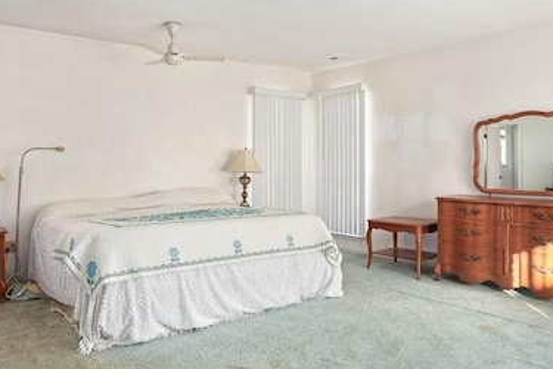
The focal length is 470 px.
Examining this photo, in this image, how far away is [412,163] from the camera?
18.0 feet

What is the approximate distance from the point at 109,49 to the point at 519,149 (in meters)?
4.34

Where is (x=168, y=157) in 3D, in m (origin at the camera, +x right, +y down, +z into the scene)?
(-1.24, -0.32, 5.45)

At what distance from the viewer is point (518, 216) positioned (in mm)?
4000

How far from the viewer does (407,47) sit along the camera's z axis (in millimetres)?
5249

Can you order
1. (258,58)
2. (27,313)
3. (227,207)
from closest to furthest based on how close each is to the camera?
1. (27,313)
2. (227,207)
3. (258,58)

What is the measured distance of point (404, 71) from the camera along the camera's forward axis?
18.1ft

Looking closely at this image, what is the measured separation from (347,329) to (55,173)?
326 centimetres

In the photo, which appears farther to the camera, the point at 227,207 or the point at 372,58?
the point at 372,58

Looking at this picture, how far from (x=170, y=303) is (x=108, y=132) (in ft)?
8.19

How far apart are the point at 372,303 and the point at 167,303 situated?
1.66 metres

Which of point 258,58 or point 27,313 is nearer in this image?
point 27,313

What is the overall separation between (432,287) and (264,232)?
5.72 feet

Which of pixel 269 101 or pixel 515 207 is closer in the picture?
pixel 515 207

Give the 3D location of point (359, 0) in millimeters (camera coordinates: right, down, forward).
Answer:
(667, -1478, 3684)

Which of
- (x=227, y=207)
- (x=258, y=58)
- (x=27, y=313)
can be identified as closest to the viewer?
(x=27, y=313)

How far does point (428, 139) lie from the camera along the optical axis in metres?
5.29

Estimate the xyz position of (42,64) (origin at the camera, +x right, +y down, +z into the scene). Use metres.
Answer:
(-2.30, -1.19, 4.62)

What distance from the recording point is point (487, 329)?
318cm

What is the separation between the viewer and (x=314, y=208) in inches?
267

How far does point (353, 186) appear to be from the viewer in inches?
244

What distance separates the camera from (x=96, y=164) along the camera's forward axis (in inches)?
195

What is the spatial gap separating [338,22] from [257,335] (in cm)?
285
